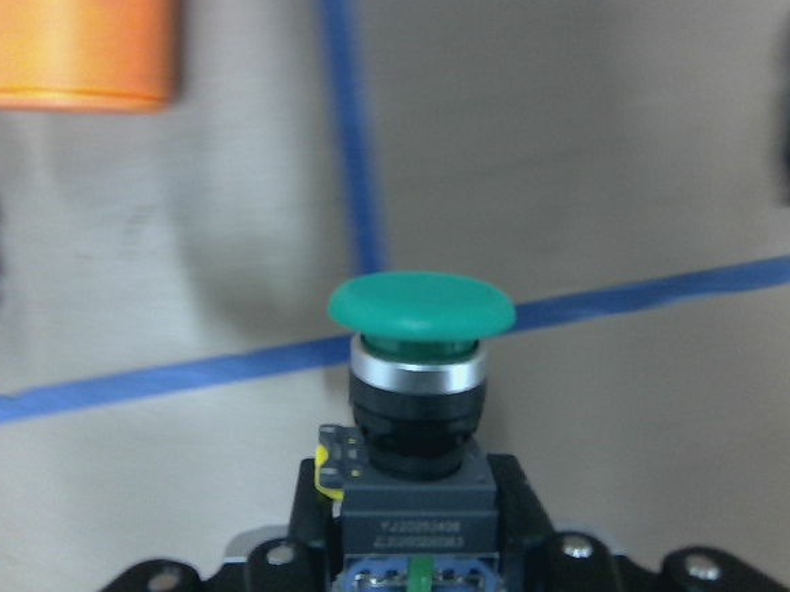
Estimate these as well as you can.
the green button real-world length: 1.5 inches
